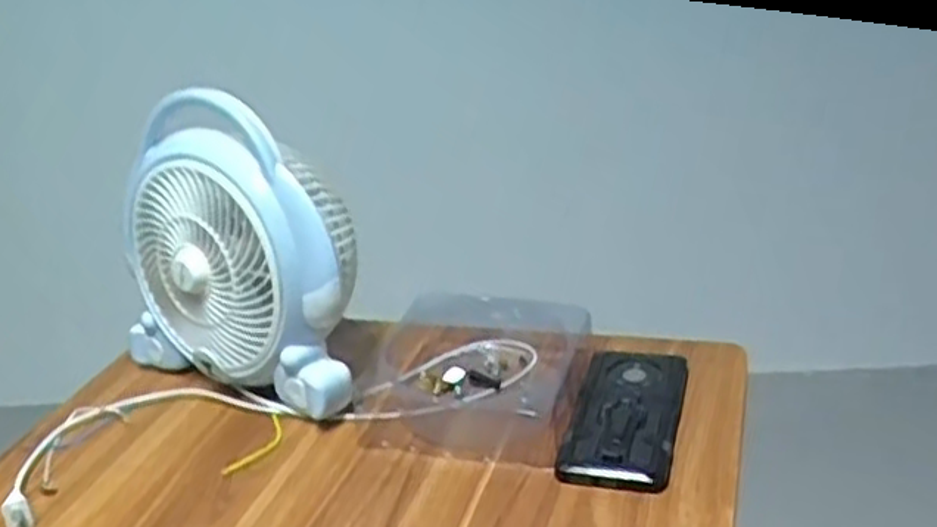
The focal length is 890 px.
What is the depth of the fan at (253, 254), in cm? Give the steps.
Edges: (227, 93), (229, 385)
Real size ≈ 25.8 cm
Size in the image = √((229 - 227)² + (385 - 93)²) = 292 px
Depth = focal length × real size / size in the image = 890 × 25.8 / 292 = 78.6 cm
